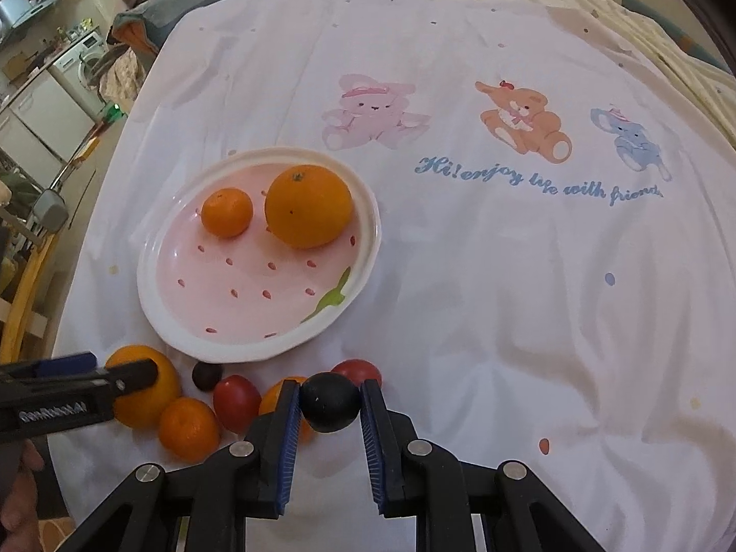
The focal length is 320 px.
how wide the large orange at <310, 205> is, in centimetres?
I'd estimate 6.4 centimetres.

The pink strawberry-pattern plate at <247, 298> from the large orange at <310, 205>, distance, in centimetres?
About 8.6 centimetres, straight-line.

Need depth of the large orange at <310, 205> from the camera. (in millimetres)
The large orange at <310, 205> sits about 204 millimetres away.

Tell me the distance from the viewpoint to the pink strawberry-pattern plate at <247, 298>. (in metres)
Approximately 0.237 metres.

